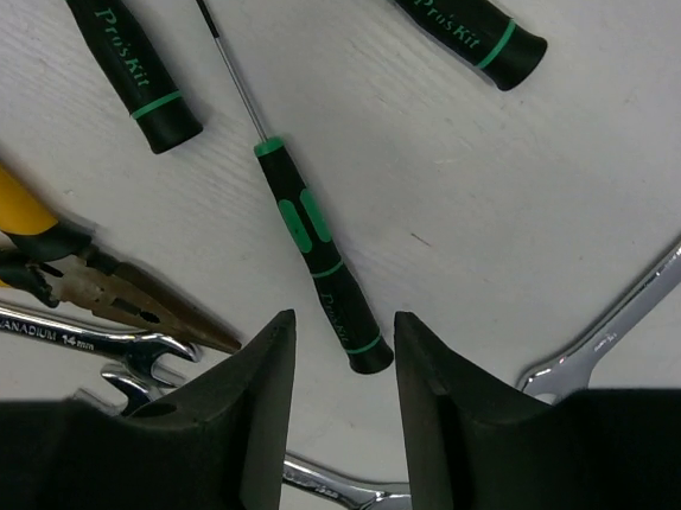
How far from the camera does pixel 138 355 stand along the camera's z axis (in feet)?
0.625

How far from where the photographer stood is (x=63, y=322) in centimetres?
18.4

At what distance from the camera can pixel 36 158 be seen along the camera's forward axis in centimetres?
15.7

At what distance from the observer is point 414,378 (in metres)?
0.098

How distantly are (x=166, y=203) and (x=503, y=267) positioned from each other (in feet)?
0.425

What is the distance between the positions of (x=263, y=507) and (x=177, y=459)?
51mm

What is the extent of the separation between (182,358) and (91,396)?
0.047 meters

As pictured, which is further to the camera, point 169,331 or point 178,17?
point 169,331

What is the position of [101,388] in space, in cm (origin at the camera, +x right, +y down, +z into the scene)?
(-10.3, 5.8, 20.2)

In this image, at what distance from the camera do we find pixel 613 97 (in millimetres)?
156

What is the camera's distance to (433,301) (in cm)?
19.0

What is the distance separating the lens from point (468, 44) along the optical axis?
0.134 m

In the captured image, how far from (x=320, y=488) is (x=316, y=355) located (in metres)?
0.083

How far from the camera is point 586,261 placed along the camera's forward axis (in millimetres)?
184

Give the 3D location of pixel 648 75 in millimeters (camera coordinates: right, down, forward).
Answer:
(104, -60, 153)

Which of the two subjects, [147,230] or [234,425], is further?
[147,230]

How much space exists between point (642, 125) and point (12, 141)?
0.215m

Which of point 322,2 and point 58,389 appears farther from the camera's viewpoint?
point 58,389

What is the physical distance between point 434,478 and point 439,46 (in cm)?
12.5

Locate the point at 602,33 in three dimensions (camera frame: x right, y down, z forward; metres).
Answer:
(0.084, -0.071, 0.146)

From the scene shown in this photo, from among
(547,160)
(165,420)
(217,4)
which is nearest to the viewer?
(165,420)

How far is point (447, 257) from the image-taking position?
0.593 feet

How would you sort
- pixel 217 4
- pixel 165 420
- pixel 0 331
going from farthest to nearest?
1. pixel 0 331
2. pixel 217 4
3. pixel 165 420
